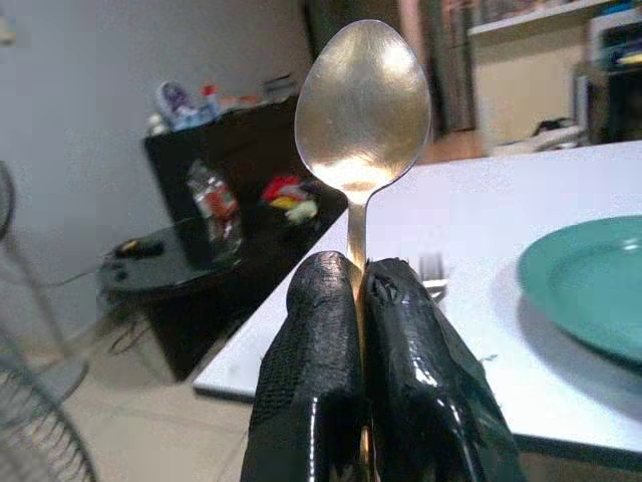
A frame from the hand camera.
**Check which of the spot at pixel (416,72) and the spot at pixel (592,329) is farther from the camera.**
the spot at pixel (592,329)

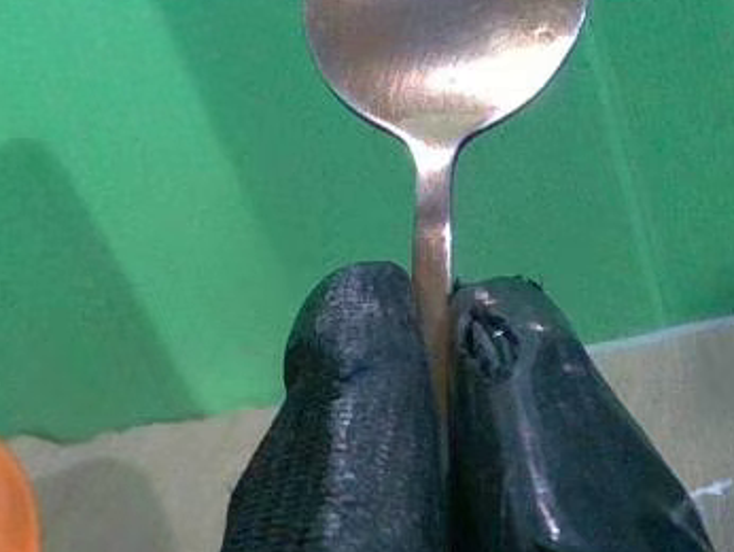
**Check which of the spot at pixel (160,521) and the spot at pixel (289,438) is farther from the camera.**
the spot at pixel (160,521)

